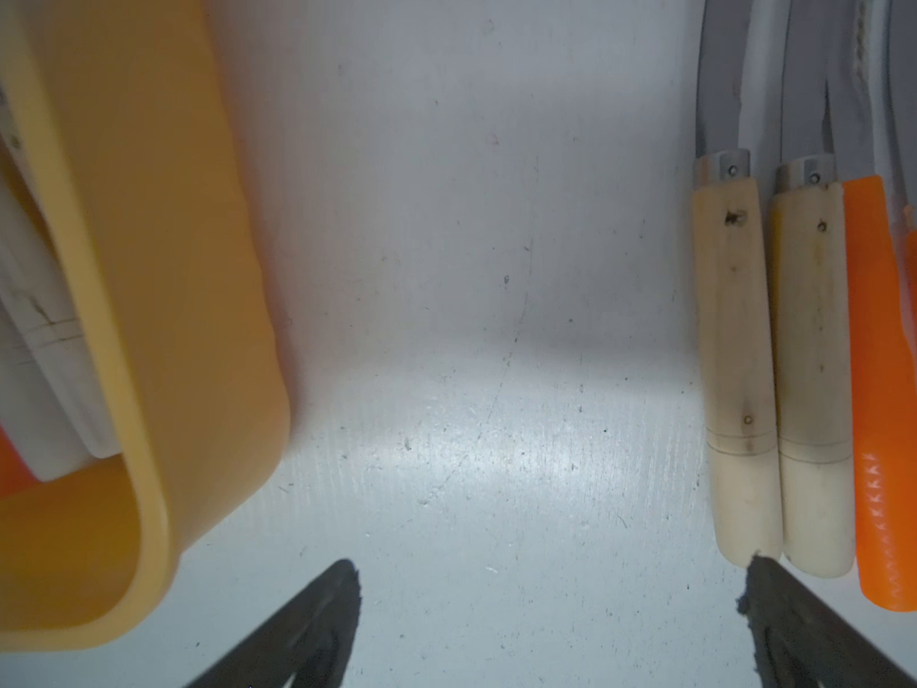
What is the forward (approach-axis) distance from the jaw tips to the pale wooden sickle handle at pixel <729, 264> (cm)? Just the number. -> 5.5
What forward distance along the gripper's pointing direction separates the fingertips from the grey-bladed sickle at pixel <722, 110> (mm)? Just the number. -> 75
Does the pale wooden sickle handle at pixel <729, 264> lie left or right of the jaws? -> right
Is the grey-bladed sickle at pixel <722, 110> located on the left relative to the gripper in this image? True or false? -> False.
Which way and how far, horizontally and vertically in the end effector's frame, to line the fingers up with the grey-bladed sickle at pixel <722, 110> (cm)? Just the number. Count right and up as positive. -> (5.9, 9.7)
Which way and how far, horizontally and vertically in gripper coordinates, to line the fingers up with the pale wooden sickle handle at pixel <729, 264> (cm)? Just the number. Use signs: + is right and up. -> (6.1, 5.8)
